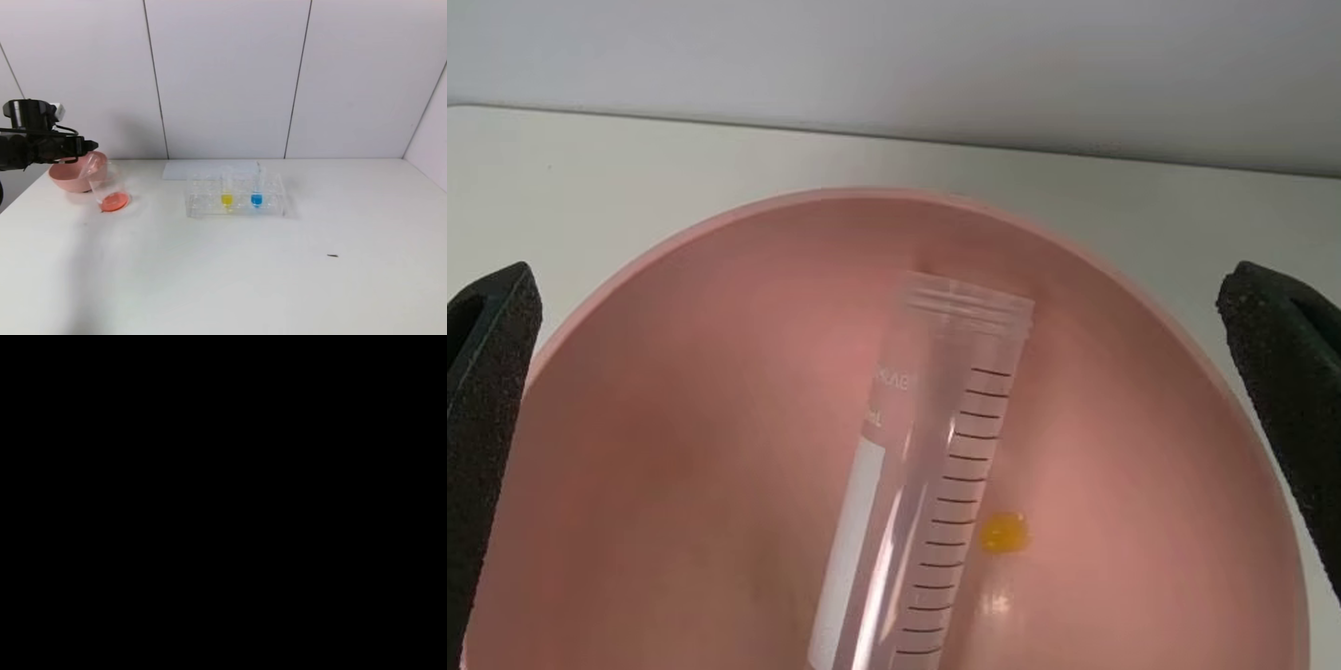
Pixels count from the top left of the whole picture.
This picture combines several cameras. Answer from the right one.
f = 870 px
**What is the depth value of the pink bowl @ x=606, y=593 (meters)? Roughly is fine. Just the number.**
0.19

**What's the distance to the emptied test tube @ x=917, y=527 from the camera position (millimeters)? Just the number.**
184

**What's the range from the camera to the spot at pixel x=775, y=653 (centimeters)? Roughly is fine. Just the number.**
21

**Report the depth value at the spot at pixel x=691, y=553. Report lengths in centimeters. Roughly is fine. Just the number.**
21

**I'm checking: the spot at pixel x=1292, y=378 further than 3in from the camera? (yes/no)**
yes

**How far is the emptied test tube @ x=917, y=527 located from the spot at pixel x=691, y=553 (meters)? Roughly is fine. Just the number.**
0.06

